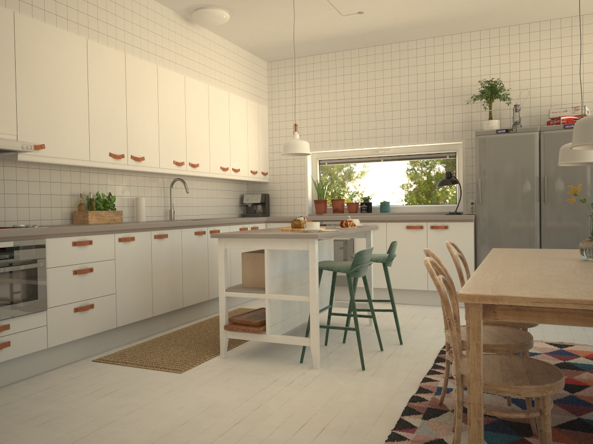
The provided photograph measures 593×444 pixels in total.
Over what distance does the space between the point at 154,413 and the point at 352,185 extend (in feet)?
13.8

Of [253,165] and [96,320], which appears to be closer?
[96,320]

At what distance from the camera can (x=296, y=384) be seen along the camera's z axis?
9.79 feet

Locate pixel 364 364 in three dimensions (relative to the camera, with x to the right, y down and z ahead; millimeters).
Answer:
(444, 955, 3348)

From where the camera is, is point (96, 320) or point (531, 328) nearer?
point (96, 320)

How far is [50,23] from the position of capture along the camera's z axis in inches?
140

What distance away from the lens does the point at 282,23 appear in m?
5.18

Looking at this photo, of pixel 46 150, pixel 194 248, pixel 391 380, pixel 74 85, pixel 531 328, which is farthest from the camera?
pixel 194 248

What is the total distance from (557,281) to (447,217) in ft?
11.2

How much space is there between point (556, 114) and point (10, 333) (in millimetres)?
4818

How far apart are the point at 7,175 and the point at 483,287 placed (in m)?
3.32

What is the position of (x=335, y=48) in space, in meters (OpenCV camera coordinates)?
(0.45, -1.99, 6.03)

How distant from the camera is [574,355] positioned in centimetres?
343

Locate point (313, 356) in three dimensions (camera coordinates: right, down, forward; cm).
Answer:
(10, 88, 326)

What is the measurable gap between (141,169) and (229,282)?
4.98 feet

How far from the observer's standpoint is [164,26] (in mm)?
4688

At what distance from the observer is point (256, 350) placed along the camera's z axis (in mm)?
3722

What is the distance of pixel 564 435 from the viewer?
2.25 metres

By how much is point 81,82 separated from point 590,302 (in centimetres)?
360

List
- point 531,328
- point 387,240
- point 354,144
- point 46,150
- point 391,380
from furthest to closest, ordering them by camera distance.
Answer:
point 354,144, point 387,240, point 531,328, point 46,150, point 391,380

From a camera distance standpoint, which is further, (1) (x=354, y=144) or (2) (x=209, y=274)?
(1) (x=354, y=144)

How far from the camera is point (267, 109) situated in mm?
6529

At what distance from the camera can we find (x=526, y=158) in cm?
486
